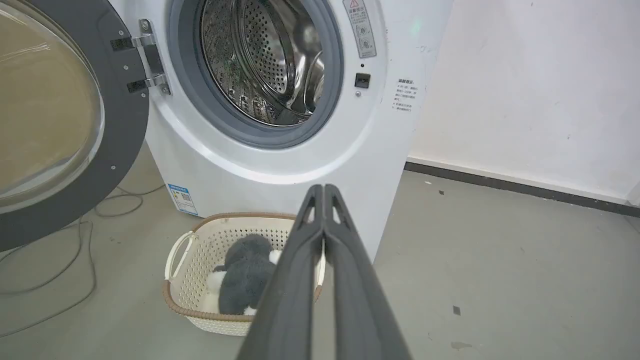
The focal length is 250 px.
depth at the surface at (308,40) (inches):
28.7
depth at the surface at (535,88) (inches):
28.5
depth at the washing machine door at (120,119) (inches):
17.5
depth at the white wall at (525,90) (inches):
28.9
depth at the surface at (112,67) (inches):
16.0
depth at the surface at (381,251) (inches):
27.9
